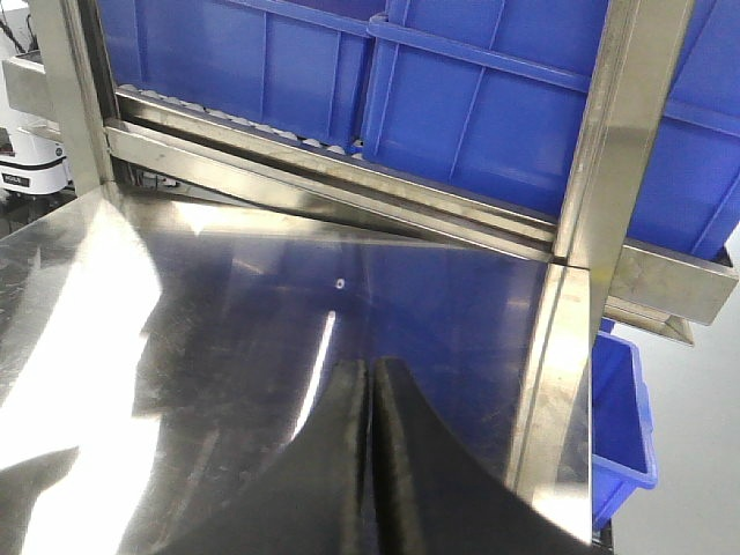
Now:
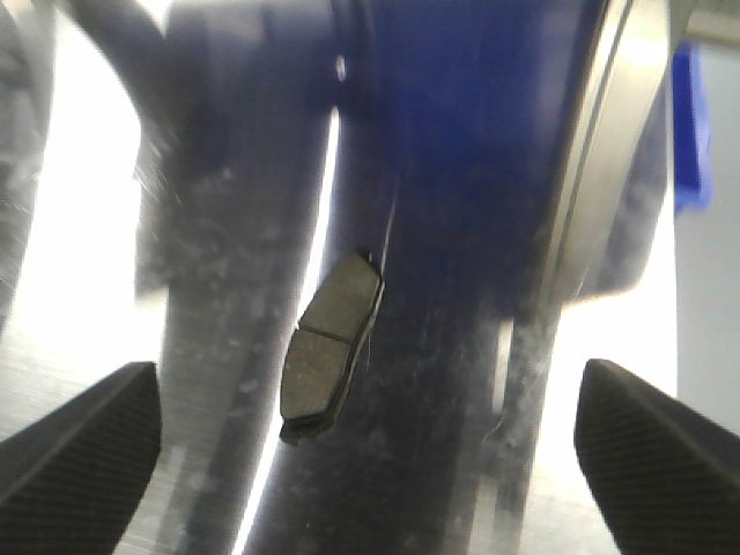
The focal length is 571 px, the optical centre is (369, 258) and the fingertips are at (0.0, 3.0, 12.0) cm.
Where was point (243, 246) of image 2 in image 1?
[246, 396]
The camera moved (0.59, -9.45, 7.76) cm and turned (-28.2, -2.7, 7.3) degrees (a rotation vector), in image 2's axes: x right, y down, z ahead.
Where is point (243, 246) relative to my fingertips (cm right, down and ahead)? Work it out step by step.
Same point in image 1: (246, 396)
Lens distortion: small
With the camera's turn undone = (246, 396) rotated by (28.2, 2.7, -7.3) degrees = (275, 123)
Parallax in y = 123 - 246 = -123 px
Pixels from centre = 123 - 258 = -135 px
Depth = (focal length * move down - pixels from centre * move ahead) / parallax = (571 * (-9.45) - (-135) * 7.76) / (-123) = (-5395.95 - (-1047.6)) / (-123) = -4348.35 / (-123) = 35.4 cm
Right of the camera = (x - centre x) * depth / focal length = (243 - 369) * 35.4 / 571 = -7.8 cm
Down from the camera = (y - centre y) * depth / focal length = (246 - 258) * 35.4 / 571 = -0.7 cm
Offset = (right, down, depth) - fingertips = (-7.8, -0.7, 35.4) - (0.0, 3.0, 12.0) = (-7.8, -3.7, 23.4) cm
Between the fingers? no
